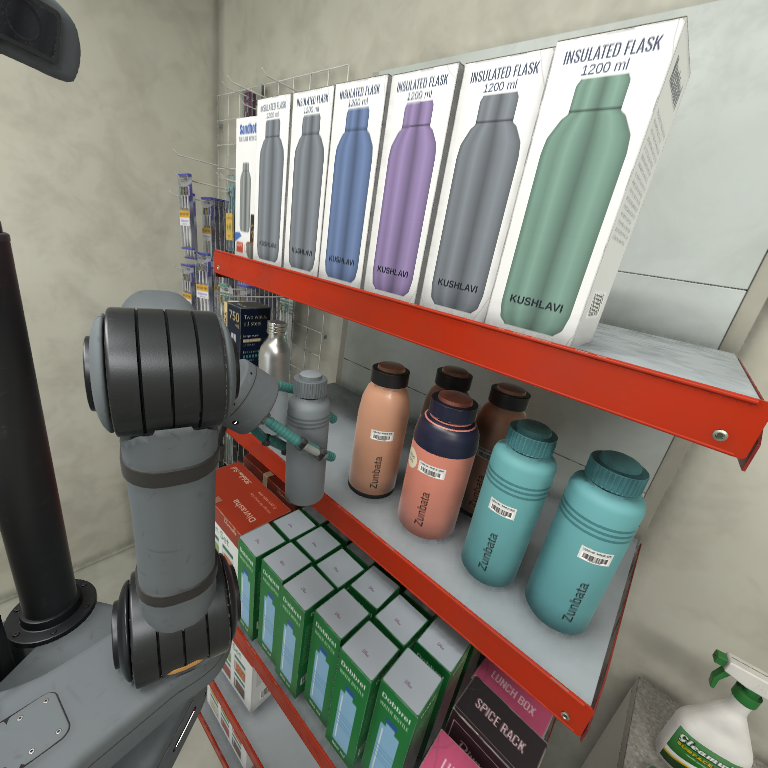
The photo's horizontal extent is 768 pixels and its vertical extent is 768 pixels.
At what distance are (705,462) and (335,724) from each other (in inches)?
33.32

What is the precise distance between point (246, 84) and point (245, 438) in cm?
138.7

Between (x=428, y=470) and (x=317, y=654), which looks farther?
(x=317, y=654)

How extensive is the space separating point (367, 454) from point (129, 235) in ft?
4.788

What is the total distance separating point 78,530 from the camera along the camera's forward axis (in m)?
1.709

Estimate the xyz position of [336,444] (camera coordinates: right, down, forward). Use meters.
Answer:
(-0.118, 0.150, 0.900)

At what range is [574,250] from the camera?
383mm

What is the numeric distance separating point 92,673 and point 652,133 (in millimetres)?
748

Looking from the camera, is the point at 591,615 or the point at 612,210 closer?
the point at 612,210

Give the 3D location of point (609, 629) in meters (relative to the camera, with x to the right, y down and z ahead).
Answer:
(0.335, 0.365, 0.538)

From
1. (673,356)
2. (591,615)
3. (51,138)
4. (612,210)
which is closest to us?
(612,210)

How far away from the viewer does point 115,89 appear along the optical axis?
1.290 meters

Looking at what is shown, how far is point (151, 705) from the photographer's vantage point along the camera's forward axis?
1.116ft

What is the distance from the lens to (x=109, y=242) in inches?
56.11

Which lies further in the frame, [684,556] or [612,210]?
[684,556]

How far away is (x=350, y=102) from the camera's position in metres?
0.538

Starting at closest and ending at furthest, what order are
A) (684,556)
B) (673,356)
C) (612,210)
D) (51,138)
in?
(612,210)
(673,356)
(684,556)
(51,138)

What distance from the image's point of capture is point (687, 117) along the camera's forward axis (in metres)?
0.594

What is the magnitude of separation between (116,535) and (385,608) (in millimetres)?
1825

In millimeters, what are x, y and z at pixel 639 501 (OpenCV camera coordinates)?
(321, 148, 455)

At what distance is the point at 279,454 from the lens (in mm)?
822

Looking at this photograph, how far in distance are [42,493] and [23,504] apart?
17mm

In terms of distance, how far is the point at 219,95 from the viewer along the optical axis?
1481mm
